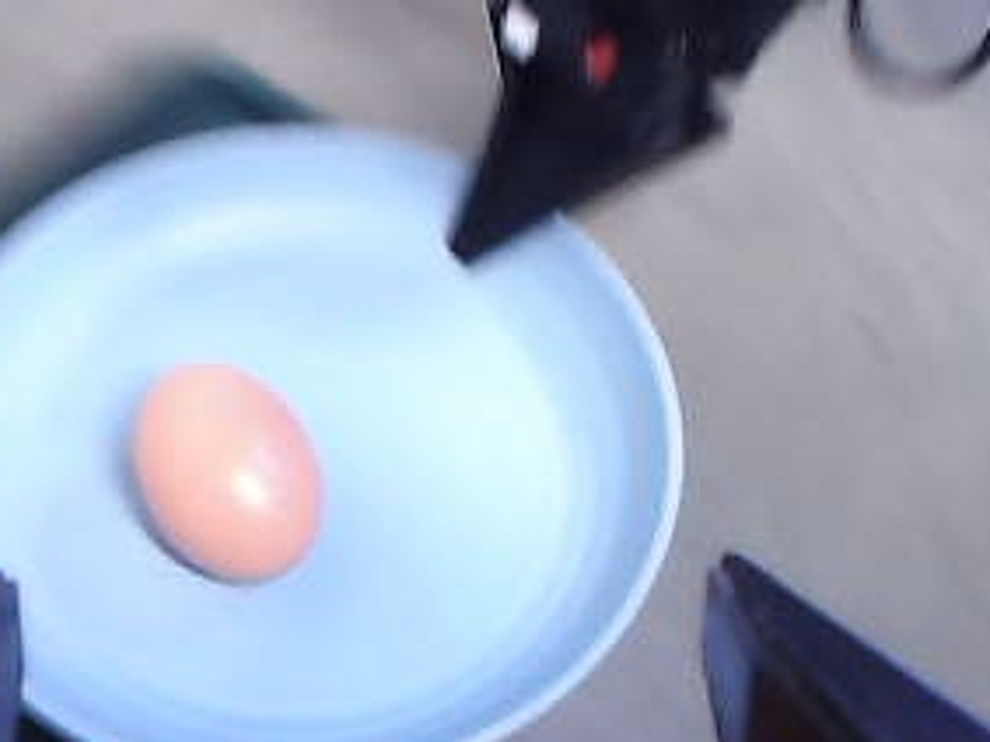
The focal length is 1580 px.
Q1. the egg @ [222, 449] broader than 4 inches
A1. no

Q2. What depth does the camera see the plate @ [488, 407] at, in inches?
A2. roughly 17.6 inches

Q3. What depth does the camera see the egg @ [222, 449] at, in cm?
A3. roughly 40.7 centimetres

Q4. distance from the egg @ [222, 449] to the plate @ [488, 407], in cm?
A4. roughly 8.2 centimetres

